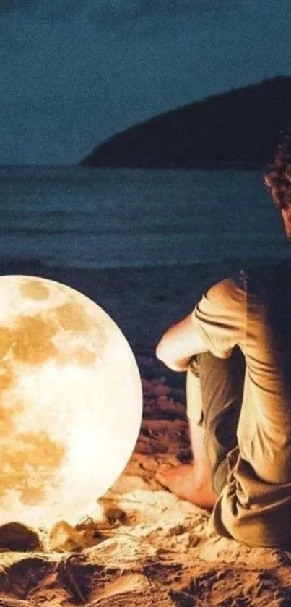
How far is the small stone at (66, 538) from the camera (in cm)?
388.9
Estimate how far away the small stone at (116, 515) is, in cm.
424.2
